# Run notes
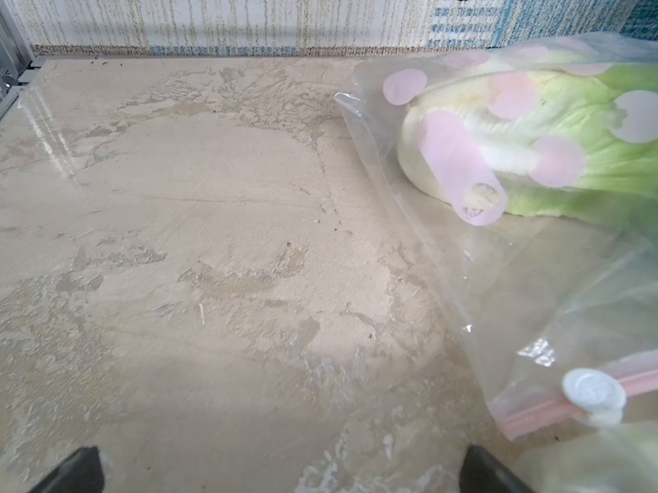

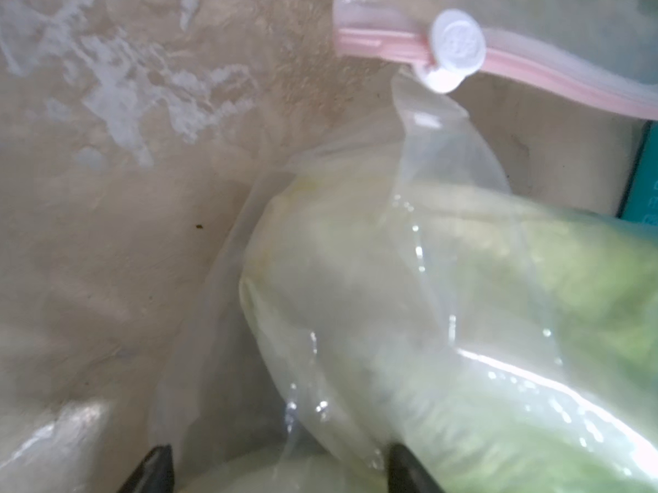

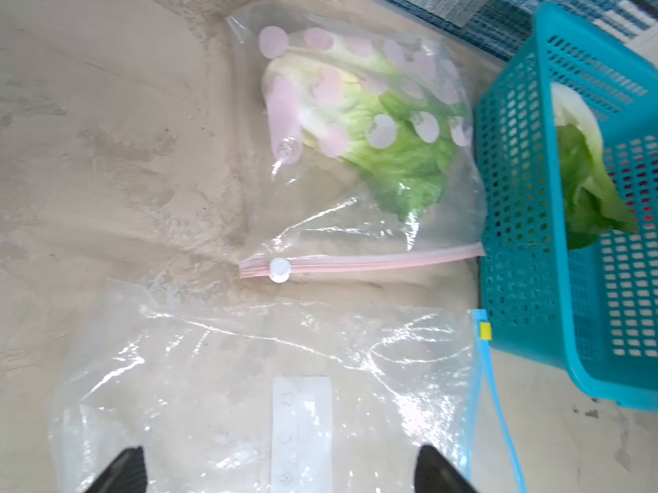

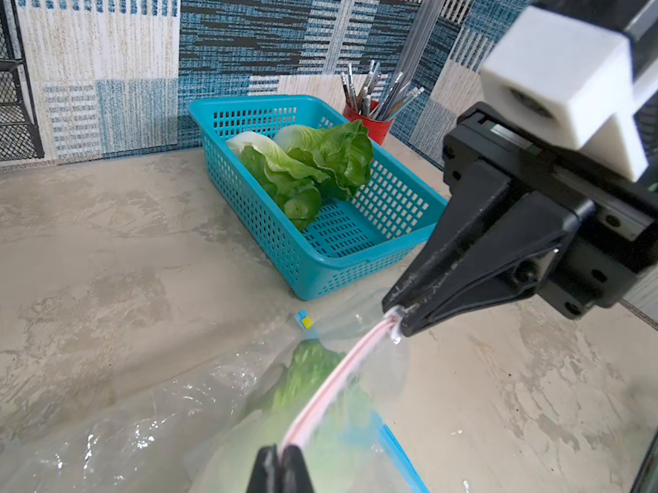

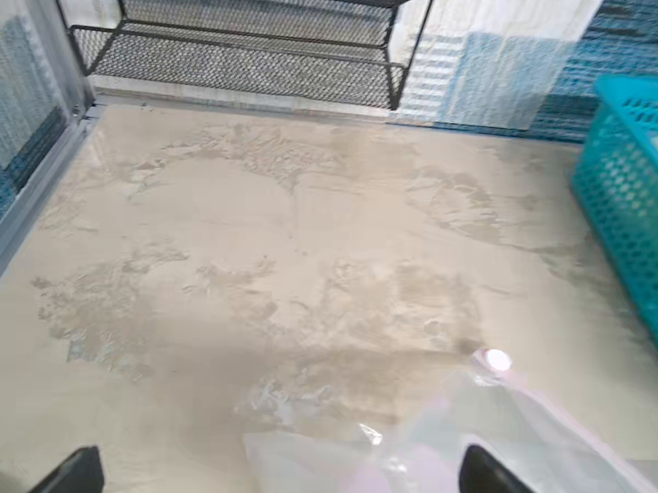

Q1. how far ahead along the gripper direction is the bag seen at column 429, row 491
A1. ~0.087 m

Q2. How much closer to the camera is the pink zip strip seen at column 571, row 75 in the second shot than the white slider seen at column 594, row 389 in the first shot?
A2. 0.020 m

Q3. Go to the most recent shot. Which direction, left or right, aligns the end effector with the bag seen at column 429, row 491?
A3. right

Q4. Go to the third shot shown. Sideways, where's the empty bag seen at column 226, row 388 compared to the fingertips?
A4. left 0.041 m

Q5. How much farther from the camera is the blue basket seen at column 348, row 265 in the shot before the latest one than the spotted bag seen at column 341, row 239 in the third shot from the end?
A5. 0.069 m

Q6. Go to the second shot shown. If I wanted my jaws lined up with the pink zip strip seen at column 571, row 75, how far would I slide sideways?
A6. right 0.080 m

